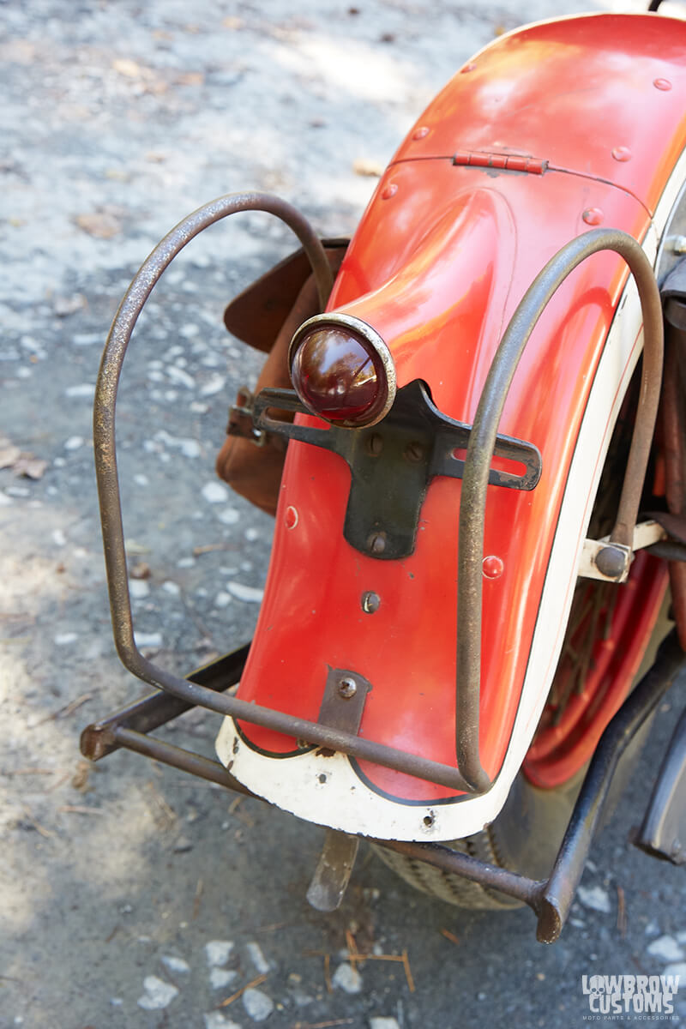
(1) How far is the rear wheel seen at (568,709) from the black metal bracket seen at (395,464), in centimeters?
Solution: Straight line: 44.3 cm.
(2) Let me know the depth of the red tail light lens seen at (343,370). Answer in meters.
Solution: That's 0.901 m.
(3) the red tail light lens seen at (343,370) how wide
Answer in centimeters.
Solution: 7.7 cm, roughly.
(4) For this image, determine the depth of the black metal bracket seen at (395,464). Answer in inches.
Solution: 39.3 in, roughly.
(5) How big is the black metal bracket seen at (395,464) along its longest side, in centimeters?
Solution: Probably 19.9 cm.
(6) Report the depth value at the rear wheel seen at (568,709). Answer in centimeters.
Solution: Maybe 134.3 cm.
